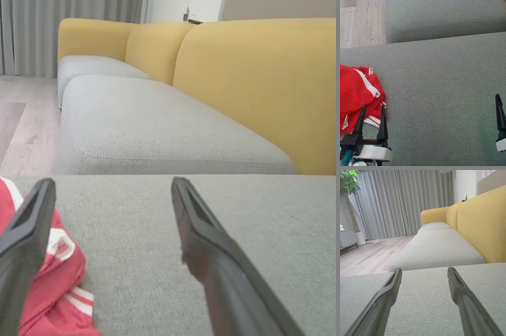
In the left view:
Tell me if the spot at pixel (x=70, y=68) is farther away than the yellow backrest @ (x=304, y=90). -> yes
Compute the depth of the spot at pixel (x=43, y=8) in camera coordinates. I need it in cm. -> 298
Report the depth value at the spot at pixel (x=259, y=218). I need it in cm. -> 37
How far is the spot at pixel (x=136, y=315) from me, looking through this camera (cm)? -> 22
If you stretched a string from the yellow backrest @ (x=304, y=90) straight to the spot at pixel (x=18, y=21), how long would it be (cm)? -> 319
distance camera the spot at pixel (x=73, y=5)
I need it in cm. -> 308
